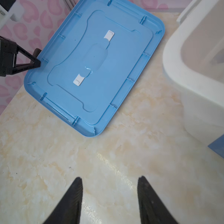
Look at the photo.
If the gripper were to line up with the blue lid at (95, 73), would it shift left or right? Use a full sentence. To center on the blue lid at (95, 73), the arm must translate left.
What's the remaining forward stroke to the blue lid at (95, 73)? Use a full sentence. In the pointing direction, the distance still to close between the jaws and the blue lid at (95, 73) is 0.266 meters.
